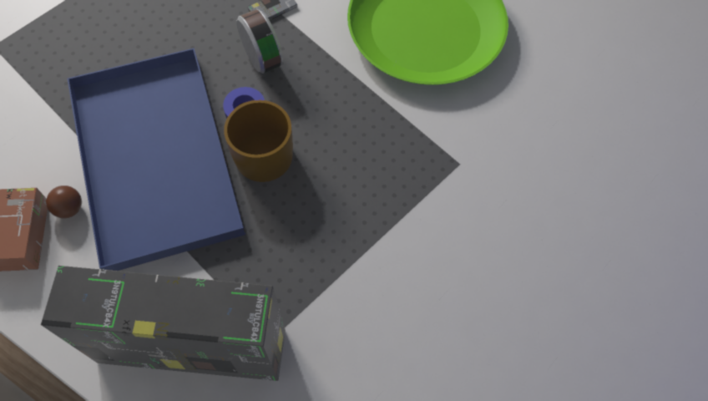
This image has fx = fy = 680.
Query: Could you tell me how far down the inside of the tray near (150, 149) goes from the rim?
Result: roughly 0.022m
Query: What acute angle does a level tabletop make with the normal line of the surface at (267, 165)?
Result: roughly 2°
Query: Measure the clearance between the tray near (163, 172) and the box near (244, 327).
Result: roughly 0.052m
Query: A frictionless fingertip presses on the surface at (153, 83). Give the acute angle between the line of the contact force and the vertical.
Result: roughly 0°
